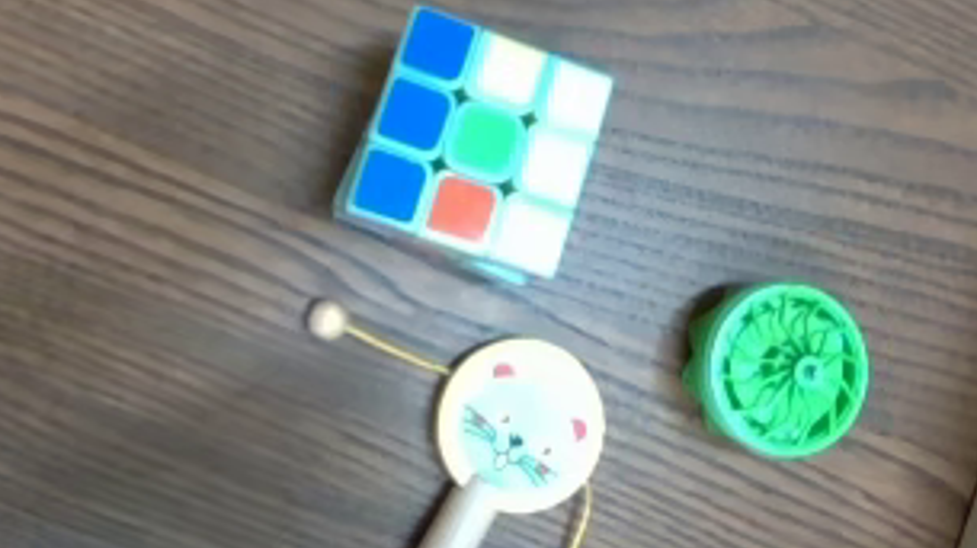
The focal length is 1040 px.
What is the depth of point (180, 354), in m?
0.300
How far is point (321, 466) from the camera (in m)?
0.304
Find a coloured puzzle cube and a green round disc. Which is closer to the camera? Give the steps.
Coloured puzzle cube: at (478, 142), depth ≈ 26.3 cm
Green round disc: at (779, 354), depth ≈ 30.9 cm
Compare the depths: 26.3 < 30.9
Closer to the camera: coloured puzzle cube
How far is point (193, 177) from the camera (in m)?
0.305
